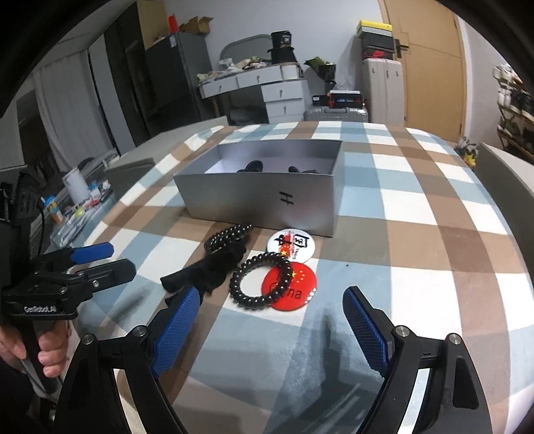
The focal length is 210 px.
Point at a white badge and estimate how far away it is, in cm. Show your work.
Location: (293, 246)
Endpoints: (271, 236), (314, 252)
Size in the image = √((314 - 271)² + (252 - 236)²) = 46 px
True size ≈ 4.2 cm
Distance = focal length · true size / size in the image = 210 · 4.2 / 46 = 19.2 cm
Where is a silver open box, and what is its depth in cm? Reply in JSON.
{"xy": [263, 200], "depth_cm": 19.0}
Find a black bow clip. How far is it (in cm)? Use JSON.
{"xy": [203, 272], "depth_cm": 16.2}
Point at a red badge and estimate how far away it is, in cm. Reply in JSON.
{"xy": [292, 292], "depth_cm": 14.6}
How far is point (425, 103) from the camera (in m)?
1.33
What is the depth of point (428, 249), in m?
0.15
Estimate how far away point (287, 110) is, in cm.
152.2
